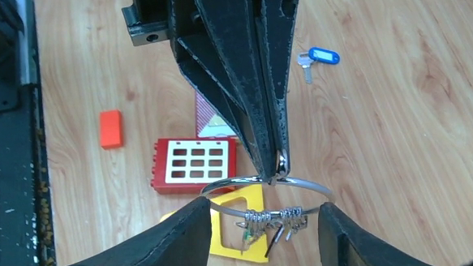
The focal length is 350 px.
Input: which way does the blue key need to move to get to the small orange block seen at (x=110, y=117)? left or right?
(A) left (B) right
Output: (A)
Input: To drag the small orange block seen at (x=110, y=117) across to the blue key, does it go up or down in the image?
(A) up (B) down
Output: (A)
